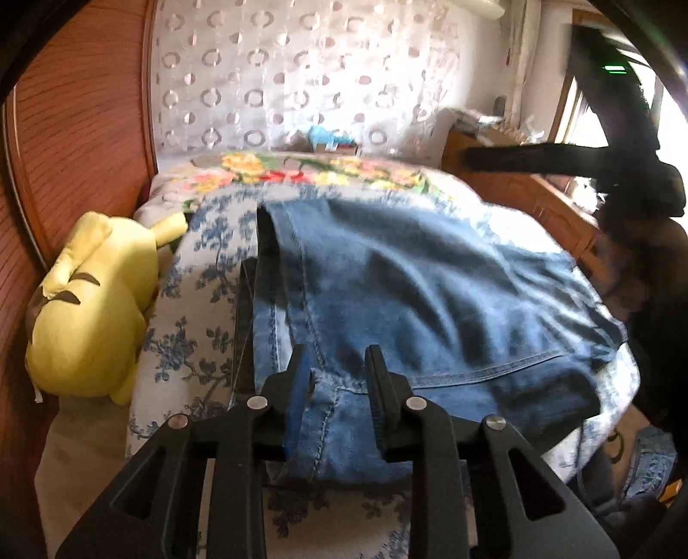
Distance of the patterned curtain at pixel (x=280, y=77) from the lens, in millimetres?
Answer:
About 1379 mm from the camera.
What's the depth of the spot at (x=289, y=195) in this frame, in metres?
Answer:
About 0.361 m from the camera.
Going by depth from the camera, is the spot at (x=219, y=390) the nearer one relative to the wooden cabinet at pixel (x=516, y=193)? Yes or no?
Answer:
Yes
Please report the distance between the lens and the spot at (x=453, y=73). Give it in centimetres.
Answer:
Approximately 143.5 cm.
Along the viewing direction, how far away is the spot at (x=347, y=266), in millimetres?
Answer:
I'd estimate 198 mm.
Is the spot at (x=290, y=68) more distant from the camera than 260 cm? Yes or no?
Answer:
No
